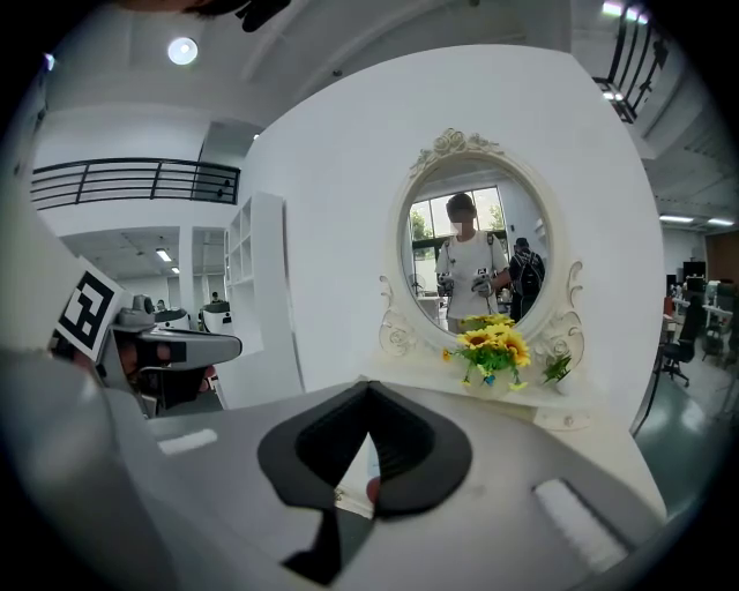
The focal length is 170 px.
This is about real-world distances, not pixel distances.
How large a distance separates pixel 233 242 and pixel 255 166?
4.566 feet

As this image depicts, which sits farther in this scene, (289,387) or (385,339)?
(289,387)

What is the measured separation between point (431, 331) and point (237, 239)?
184.8 centimetres

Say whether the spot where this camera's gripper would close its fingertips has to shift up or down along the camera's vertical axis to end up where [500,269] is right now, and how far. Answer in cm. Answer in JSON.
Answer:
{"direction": "up", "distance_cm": 12.7}

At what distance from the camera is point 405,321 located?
0.599 meters

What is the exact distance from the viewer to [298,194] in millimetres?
1093

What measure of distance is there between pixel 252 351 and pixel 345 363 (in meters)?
0.720

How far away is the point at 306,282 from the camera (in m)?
1.116

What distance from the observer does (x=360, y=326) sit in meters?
0.832

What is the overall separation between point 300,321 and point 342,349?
0.465 m

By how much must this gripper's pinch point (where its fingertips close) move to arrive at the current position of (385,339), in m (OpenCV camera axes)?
(0.069, 0.117, 0.543)

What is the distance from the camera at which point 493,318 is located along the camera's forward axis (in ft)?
1.472

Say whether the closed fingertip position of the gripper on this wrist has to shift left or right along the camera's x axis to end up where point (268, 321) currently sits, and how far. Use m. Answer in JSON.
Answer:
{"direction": "left", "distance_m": 0.722}

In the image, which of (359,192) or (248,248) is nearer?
(359,192)

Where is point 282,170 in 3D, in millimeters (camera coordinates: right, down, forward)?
(-772, -1121, 1262)

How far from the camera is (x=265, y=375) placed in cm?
110.5

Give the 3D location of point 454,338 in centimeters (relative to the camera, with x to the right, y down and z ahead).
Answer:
(26.6, 13.5, 50.1)

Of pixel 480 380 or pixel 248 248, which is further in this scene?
pixel 248 248

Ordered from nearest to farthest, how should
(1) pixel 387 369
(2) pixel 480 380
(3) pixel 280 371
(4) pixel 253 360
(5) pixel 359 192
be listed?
1. (2) pixel 480 380
2. (1) pixel 387 369
3. (5) pixel 359 192
4. (4) pixel 253 360
5. (3) pixel 280 371

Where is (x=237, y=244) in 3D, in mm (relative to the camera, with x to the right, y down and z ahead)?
(-1267, -496, 1407)

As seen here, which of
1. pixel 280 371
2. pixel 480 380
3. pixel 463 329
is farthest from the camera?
pixel 280 371

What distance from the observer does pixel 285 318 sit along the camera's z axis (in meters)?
1.264

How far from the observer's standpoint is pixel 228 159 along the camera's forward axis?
9.714 ft

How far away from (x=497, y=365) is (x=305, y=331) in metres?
1.156

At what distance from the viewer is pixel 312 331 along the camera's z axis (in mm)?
1137

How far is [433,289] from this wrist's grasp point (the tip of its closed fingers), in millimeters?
502

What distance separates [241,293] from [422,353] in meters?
1.768
